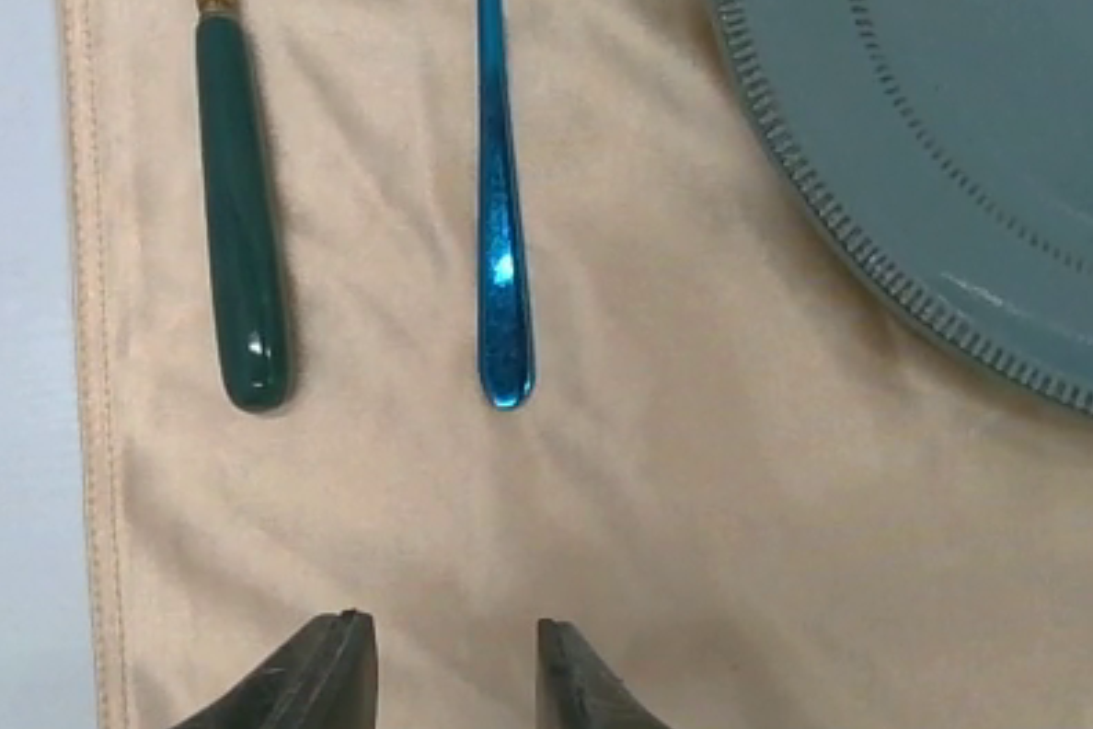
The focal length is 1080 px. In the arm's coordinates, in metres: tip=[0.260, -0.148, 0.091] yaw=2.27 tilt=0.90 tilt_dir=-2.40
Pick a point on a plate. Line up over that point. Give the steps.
Plate: pixel (1047, 78)
Going straight down, the gripper lands at: (489, 595)
Error right in the picture ~ 0.110 m
Error up in the picture ~ 0.103 m
Picture right, in the arm's axes = (cos(yaw), sin(yaw)) = (cos(2.27), sin(2.27)) = (-0.644, 0.765)
Picture up, in the arm's axes = (-sin(yaw), cos(yaw)) = (-0.765, -0.644)
Move = error right * picture right + error up * picture up = 0.110 * (-0.644, 0.765) + 0.103 * (-0.765, -0.644) = (-0.150, 0.018) m
Goal = tip + move = (0.260, -0.148) + (-0.150, 0.018) = (0.110, -0.130) m
Length of the move = sqrt((-0.150)**2 + 0.018**2) = 0.151 m
Lined up before the move (within 0.02 m)? 0.151 >= 0.02, so no
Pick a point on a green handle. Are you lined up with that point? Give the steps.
Green handle: pixel (233, 139)
Going straight down, the gripper lands at: (489, 595)
Error right in the picture ~ -0.053 m
Error up in the picture ~ 0.093 m
Picture right, in the arm's axes = (cos(yaw), sin(yaw)) = (cos(2.27), sin(2.27)) = (-0.644, 0.765)
Picture up, in the arm's axes = (-sin(yaw), cos(yaw)) = (-0.765, -0.644)
Move = error right * picture right + error up * picture up = -0.053 * (-0.644, 0.765) + 0.093 * (-0.765, -0.644) = (-0.037, -0.100) m
Goal = tip + move = (0.260, -0.148) + (-0.037, -0.100) = (0.223, -0.248) m
Length of the move = sqrt((-0.037)**2 + (-0.100)**2) = 0.107 m
Lined up (within 0.02 m)? 0.107 >= 0.02, so no
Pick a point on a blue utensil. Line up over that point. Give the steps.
Blue utensil: pixel (503, 305)
Going straight down, the gripper lands at: (489, 595)
Error right in the picture ~ 0.003 m
Error up in the picture ~ 0.059 m
Picture right, in the arm's axes = (cos(yaw), sin(yaw)) = (cos(2.27), sin(2.27)) = (-0.644, 0.765)
Picture up, in the arm's axes = (-sin(yaw), cos(yaw)) = (-0.765, -0.644)
Move = error right * picture right + error up * picture up = 0.003 * (-0.644, 0.765) + 0.059 * (-0.765, -0.644) = (-0.047, -0.036) m
Goal = tip + move = (0.260, -0.148) + (-0.047, -0.036) = (0.213, -0.184) m
Length of the move = sqrt((-0.047)**2 + (-0.036)**2) = 0.059 m
Lined up before the move (within 0.02 m)? 0.059 >= 0.02, so no
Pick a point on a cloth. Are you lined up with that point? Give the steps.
Cloth: pixel (937, 603)
Going straight down, the gripper lands at: (489, 595)
Error right in the picture ~ 0.092 m
Error up in the picture ~ -0.001 m
Picture right, in the arm's axes = (cos(yaw), sin(yaw)) = (cos(2.27), sin(2.27)) = (-0.644, 0.765)
Picture up, in the arm's axes = (-sin(yaw), cos(yaw)) = (-0.765, -0.644)
Move = error right * picture right + error up * picture up = 0.092 * (-0.644, 0.765) + (-0.001) * (-0.765, -0.644) = (-0.058, 0.071) m
Goal = tip + move = (0.260, -0.148) + (-0.058, 0.071) = (0.202, -0.077) m
Length of the move = sqrt((-0.058)**2 + 0.071**2) = 0.092 m
Lined up (within 0.02 m)? 0.092 >= 0.02, so no
